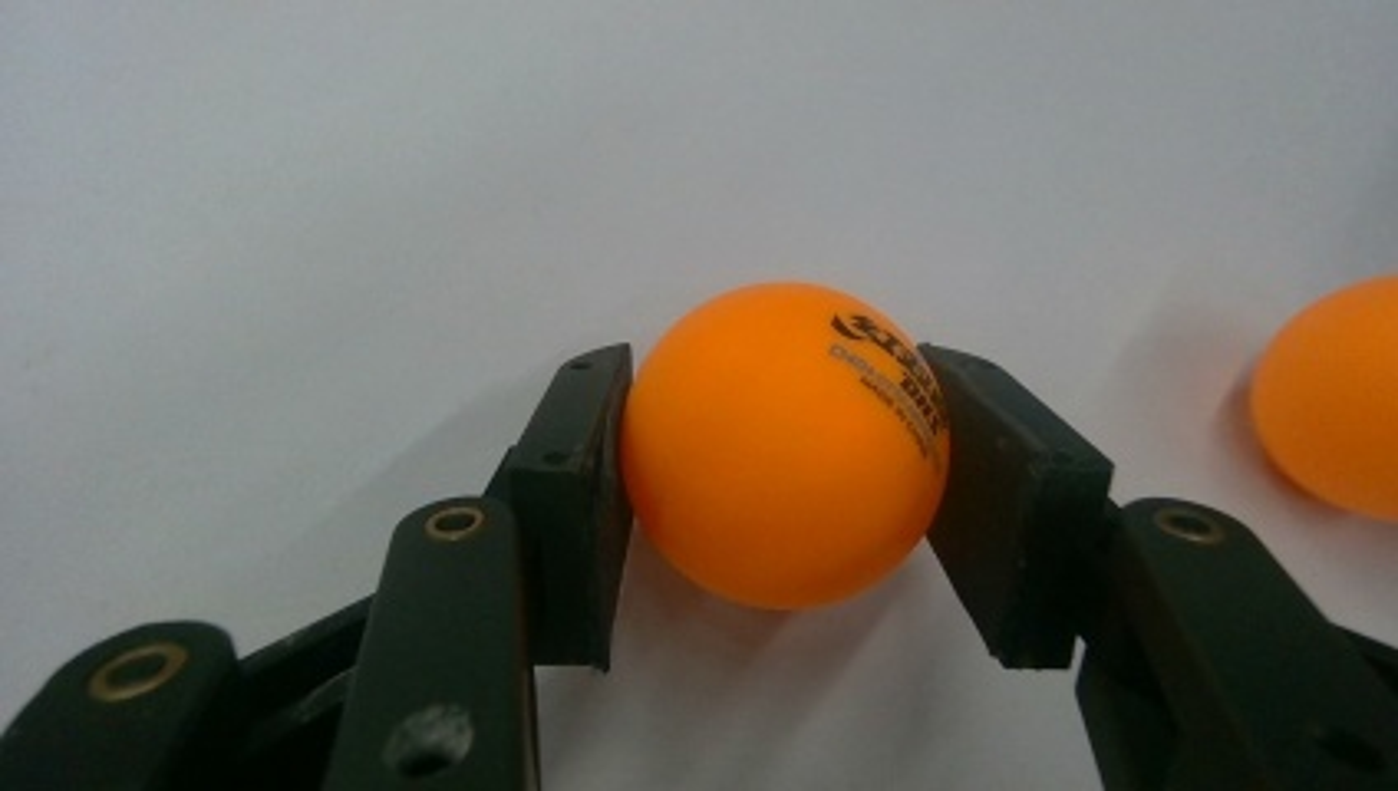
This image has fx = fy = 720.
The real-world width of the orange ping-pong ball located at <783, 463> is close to 1.3 in.
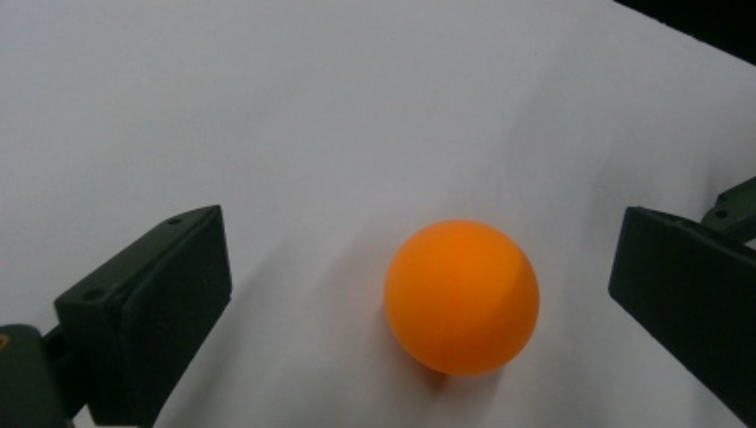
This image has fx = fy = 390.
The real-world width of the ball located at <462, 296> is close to 1.5 in.
